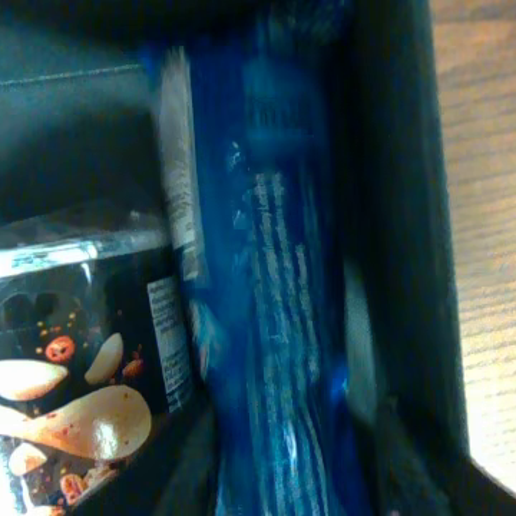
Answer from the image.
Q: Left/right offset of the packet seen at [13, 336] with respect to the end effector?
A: left 5.3cm
